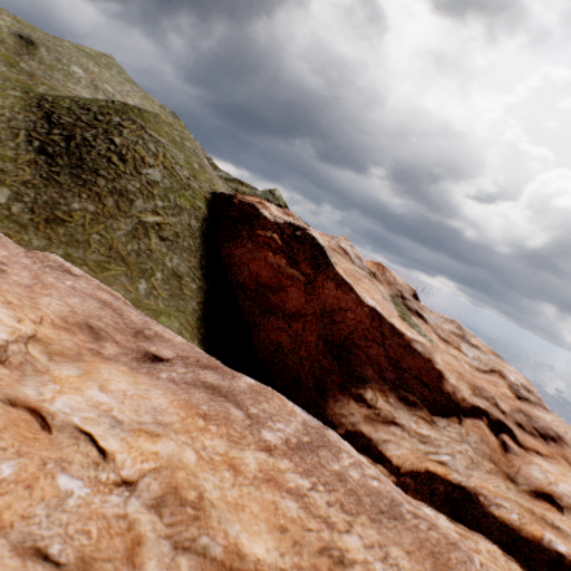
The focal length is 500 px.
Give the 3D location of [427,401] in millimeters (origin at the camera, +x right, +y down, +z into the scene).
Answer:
(9771, 7852, 34516)

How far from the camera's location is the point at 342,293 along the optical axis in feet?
112

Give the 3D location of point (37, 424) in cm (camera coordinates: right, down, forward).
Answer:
(-753, 419, 1540)

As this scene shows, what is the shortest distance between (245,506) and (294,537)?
171cm

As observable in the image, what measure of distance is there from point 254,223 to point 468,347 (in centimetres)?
2735

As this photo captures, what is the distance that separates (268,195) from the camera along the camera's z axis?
6173cm

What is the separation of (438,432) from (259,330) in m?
13.4

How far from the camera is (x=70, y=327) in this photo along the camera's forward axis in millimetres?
20422

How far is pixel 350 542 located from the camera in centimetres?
1556

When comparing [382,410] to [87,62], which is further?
[87,62]

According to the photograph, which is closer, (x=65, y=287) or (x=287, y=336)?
(x=65, y=287)

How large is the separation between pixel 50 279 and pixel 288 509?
14748 millimetres

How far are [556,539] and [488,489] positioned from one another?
11.7 feet

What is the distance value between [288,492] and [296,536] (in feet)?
5.34

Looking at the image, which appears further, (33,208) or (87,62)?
(87,62)

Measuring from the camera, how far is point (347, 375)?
32886 millimetres

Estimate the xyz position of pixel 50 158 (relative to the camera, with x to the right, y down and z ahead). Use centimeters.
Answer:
(-1568, -853, 3257)

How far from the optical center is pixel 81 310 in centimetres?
2168

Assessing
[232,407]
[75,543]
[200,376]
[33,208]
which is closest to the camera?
[75,543]

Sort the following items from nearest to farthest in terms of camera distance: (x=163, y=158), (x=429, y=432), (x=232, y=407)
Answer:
1. (x=232, y=407)
2. (x=429, y=432)
3. (x=163, y=158)

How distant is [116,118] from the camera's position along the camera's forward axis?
38.9m

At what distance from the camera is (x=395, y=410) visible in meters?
32.0

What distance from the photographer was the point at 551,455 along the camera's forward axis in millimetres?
35770
